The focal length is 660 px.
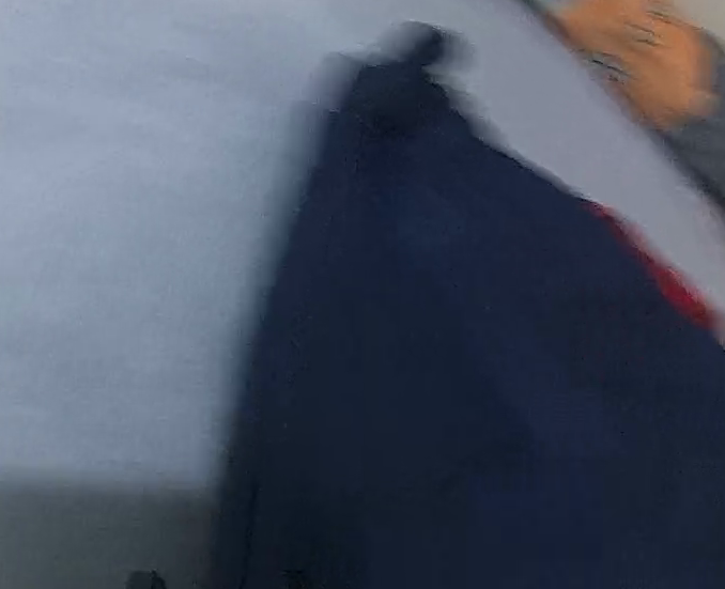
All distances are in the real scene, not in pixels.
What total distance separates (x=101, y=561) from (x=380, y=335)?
114 millimetres

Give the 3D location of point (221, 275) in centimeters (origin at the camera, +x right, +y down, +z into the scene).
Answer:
(-4.8, -0.7, 22.3)

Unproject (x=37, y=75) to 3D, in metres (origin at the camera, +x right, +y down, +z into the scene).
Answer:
(-0.119, -0.090, 0.223)

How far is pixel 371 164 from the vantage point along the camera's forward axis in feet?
0.880

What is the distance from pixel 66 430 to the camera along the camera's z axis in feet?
0.537

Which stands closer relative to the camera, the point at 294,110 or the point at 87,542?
the point at 87,542

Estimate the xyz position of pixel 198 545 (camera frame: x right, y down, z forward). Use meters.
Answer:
(-0.045, 0.070, 0.169)

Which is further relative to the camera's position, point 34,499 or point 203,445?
point 203,445

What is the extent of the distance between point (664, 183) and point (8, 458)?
673 millimetres

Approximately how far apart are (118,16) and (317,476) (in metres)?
0.223

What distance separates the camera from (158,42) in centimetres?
27.3

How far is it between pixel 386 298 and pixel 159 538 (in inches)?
4.37

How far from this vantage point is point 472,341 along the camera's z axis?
242mm

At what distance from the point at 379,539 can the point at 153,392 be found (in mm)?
79

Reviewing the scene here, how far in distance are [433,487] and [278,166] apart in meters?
0.146

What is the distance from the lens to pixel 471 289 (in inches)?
10.21

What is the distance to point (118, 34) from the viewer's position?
26.1cm

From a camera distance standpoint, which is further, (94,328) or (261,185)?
(261,185)

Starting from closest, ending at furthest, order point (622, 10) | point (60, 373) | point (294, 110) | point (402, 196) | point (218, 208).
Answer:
point (60, 373)
point (218, 208)
point (402, 196)
point (294, 110)
point (622, 10)

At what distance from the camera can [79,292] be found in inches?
7.39

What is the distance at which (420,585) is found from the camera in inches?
6.89

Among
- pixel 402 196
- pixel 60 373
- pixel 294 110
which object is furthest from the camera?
pixel 294 110

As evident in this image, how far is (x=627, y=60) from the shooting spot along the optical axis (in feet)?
2.145
